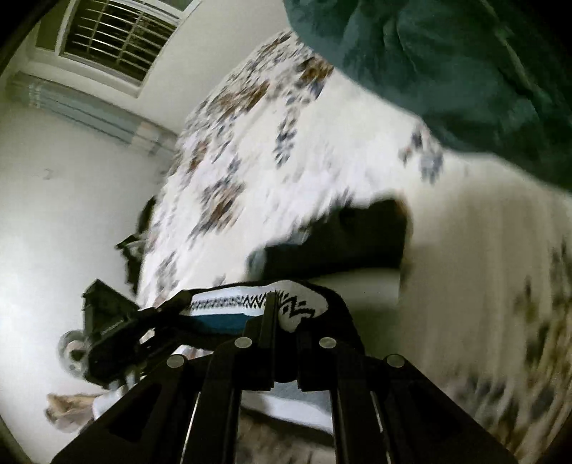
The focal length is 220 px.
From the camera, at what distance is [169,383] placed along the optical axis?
0.202 feet

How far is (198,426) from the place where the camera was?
0.149 ft

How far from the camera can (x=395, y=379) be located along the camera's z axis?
62mm

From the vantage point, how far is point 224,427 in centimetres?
4.7

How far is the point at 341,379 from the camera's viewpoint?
65 millimetres

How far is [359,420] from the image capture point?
46 millimetres

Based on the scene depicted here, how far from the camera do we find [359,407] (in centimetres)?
5.1
